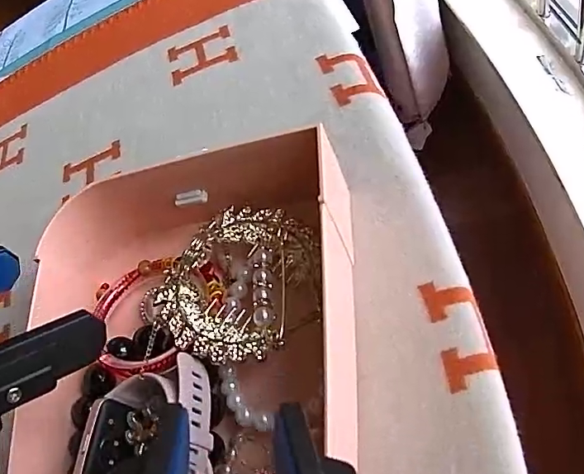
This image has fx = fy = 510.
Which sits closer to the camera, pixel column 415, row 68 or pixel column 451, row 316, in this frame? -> pixel column 451, row 316
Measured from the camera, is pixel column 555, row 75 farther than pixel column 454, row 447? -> yes
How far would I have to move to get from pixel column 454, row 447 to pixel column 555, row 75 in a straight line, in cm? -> 67.5
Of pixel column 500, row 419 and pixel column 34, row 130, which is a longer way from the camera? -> pixel column 34, row 130
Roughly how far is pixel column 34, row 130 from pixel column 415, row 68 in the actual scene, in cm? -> 70.5
